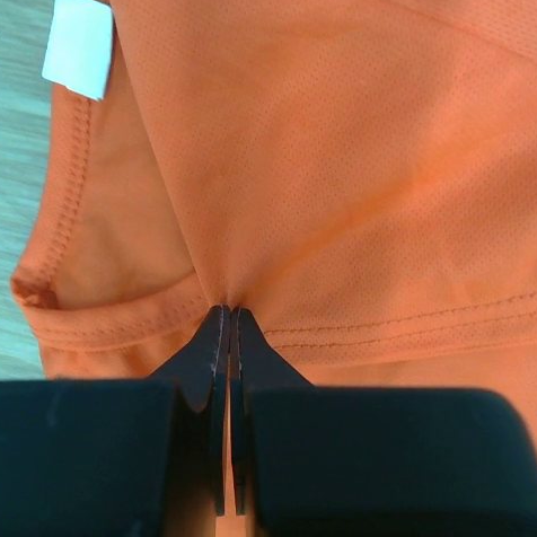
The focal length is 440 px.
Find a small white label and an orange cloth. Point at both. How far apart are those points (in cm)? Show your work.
Small white label: pixel (77, 60), depth ~ 13.4 cm
Orange cloth: pixel (363, 169), depth ~ 13.3 cm
Offset in the image plane ~ 9.3 cm
Depth offset = 13.4 - 13.3 = 0.1 cm
Total distance = sqrt(offset in the image plane**2 + depth offset**2) = sqrt(9.3**2 + 0.1**2) = 9.3 cm
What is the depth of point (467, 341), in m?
0.14
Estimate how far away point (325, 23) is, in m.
0.12
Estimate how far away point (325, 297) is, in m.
0.14
